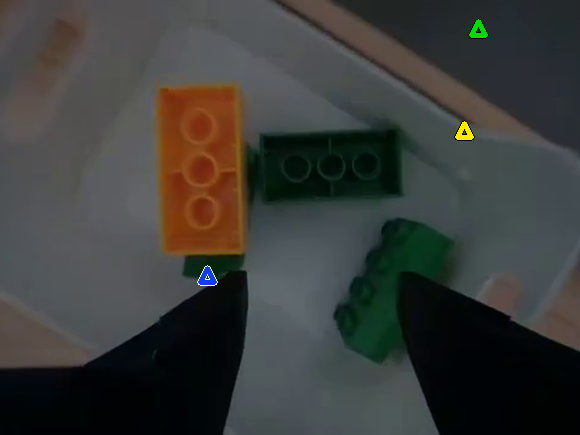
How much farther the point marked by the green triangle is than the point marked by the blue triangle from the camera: 3.7 cm.
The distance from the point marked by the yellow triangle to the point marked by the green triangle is 8.7 cm.
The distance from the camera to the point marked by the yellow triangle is 15.3 cm.
